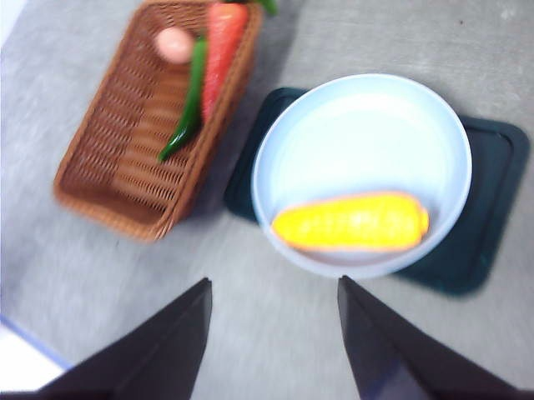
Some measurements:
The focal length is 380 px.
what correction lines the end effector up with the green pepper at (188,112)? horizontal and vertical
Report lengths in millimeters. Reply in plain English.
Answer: Shift it 101mm to the left and 6mm up.
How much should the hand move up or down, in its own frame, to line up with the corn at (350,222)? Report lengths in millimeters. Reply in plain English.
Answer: Move 60mm down.
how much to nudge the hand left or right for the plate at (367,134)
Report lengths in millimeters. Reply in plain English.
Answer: Close to 94mm to the right.
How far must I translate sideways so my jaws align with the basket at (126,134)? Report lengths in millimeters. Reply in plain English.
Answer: That's 197mm to the left.
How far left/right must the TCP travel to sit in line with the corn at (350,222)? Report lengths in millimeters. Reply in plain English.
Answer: Approximately 64mm to the right.
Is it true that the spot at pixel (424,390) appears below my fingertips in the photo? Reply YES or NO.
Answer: YES.
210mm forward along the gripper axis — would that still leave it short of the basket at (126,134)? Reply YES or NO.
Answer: YES
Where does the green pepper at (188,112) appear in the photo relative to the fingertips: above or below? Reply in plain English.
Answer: The green pepper at (188,112) appears above the fingertips in the photo.
